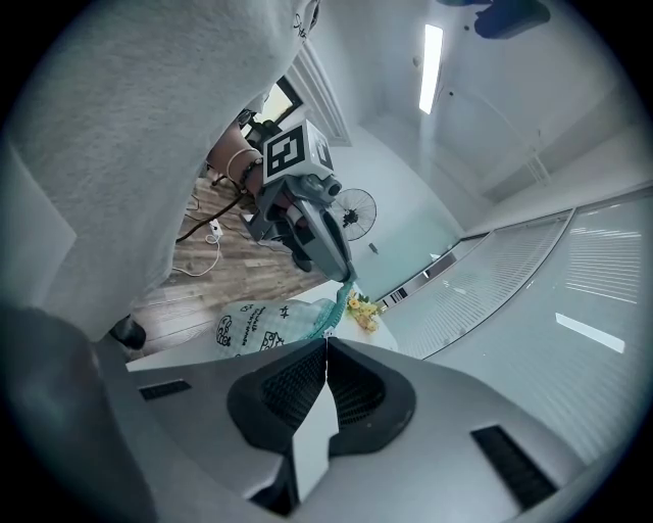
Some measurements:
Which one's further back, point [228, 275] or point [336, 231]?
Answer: point [228, 275]
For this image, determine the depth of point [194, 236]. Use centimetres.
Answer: 110.9
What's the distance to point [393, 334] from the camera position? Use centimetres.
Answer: 112.9
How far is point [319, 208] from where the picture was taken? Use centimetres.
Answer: 19.0
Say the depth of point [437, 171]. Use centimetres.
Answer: 223.1
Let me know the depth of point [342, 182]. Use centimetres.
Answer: 283.2
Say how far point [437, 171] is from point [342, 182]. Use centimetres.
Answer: 182.1
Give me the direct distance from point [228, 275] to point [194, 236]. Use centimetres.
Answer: 47.6
